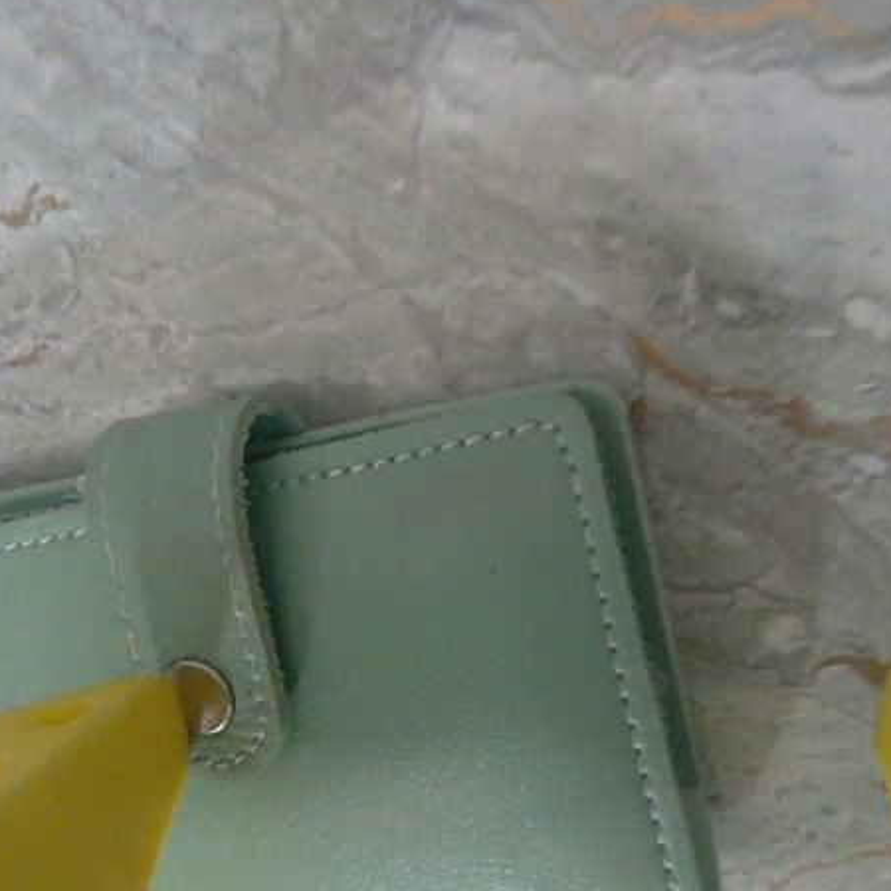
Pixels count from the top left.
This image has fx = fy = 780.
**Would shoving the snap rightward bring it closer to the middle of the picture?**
yes

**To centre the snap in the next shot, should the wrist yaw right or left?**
left

